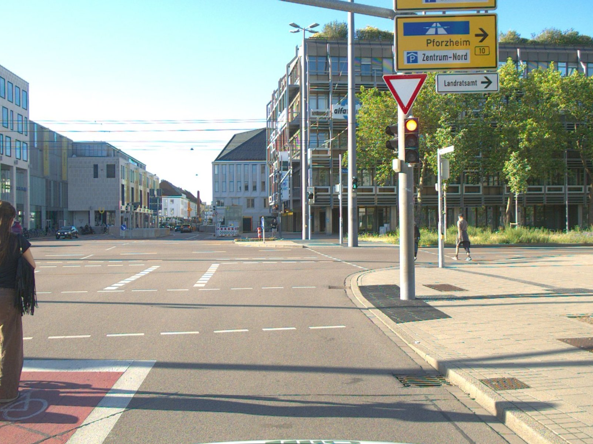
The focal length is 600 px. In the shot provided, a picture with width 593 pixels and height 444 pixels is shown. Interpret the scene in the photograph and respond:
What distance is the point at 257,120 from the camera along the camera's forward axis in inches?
1341

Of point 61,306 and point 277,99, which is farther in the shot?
point 277,99

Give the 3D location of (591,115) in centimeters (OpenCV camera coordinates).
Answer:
(3031, -1040, 6227)

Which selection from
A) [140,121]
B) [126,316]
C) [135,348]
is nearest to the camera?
[135,348]

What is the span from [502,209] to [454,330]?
6936 centimetres

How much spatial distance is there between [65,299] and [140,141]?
77.8 feet

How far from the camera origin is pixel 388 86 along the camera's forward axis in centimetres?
1138

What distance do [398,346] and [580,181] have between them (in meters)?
72.6

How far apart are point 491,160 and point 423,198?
35.3ft

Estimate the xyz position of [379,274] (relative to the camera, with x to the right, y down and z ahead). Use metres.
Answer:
(2.24, 1.35, 16.19)

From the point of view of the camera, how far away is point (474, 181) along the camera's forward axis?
60948mm

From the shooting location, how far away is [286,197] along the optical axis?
66904mm

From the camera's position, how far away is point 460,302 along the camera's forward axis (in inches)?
422

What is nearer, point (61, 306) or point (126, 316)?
point (126, 316)

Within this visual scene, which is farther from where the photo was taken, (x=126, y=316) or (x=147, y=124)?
(x=147, y=124)

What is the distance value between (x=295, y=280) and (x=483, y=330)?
713 centimetres

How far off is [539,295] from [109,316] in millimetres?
7631

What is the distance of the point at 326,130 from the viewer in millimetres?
67072

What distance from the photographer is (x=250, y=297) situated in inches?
456

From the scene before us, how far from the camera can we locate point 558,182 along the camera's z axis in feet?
233

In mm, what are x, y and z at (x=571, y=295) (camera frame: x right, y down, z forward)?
(5050, 1285, 11152)

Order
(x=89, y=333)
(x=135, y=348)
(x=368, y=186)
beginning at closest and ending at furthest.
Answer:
(x=135, y=348), (x=89, y=333), (x=368, y=186)

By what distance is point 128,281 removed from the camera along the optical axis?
1434cm
